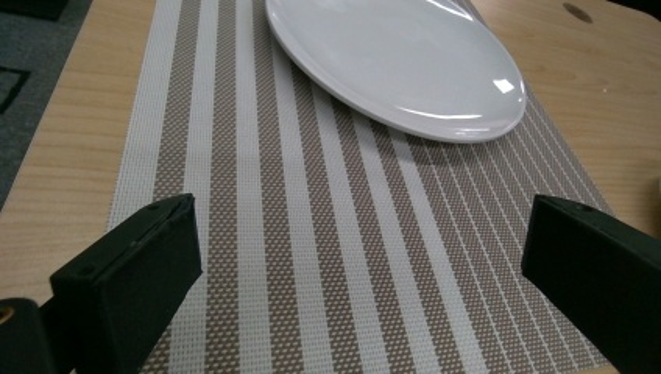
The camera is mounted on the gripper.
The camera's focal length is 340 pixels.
Prompt: Could you estimate how much farther point (x=417, y=211) is from the camera than point (x=282, y=246)? (Unit: cm)
Response: Roughly 3.4 cm

Prompt: Could you estimate how much farther the striped placemat at (x=312, y=234) is from the camera than point (x=251, y=326)? (Unit: cm)
Response: Roughly 2.8 cm

Prompt: Could you estimate how much farther point (x=568, y=328) is from the camera than point (x=69, y=155)? (Unit: cm)
Response: Roughly 2.8 cm

Prompt: Compute the depth of point (x=72, y=109) in camera coordinates. (Unit: cm)
Response: Roughly 15.1 cm

Prompt: Point (x=356, y=315) is how far from the camera? (Unit: cm)
Response: Roughly 13.8 cm

Prompt: What's the 3D distance the striped placemat at (x=312, y=234) to point (x=251, y=326)? (Unit: cm)
Response: Roughly 4.6 cm

Prompt: Quick check: how far is point (x=417, y=211) from point (x=568, y=328)? (Unit: cm)
Response: Roughly 9.4 cm

